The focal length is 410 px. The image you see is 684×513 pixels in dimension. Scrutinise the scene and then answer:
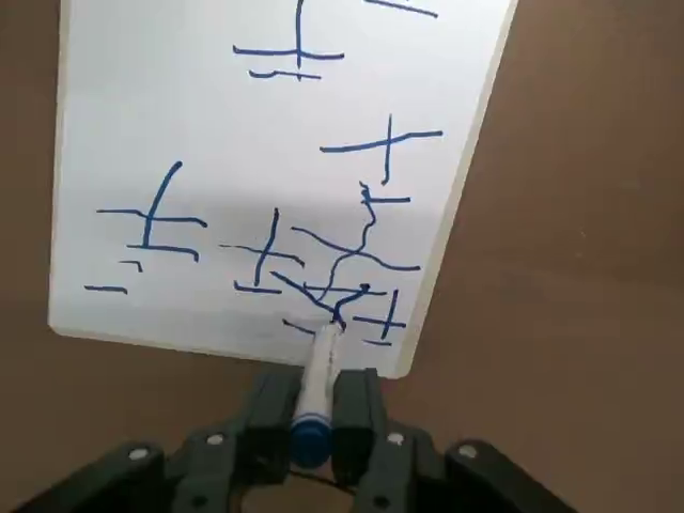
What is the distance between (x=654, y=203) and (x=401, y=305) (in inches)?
7.10

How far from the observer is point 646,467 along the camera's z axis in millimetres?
339

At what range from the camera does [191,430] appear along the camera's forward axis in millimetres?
273

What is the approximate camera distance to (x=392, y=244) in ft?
0.83

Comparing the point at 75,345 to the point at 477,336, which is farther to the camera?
the point at 477,336

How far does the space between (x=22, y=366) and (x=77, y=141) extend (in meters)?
0.14

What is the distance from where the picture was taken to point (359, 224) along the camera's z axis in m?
0.25

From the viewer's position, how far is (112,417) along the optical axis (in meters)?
0.26

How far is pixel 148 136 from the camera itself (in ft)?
0.71

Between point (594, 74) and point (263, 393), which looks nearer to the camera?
point (263, 393)

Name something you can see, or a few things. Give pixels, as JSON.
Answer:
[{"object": "blue pen", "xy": [317, 394]}]

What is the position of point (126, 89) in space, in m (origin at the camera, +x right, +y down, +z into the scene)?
(-0.112, -0.088, 0.210)

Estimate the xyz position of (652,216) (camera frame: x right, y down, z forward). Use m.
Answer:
(0.204, -0.030, 0.272)

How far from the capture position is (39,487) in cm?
27.1

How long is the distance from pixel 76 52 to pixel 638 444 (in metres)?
0.46

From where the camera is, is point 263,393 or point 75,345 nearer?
point 263,393

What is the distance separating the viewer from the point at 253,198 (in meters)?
0.23

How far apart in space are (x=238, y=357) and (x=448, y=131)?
187mm
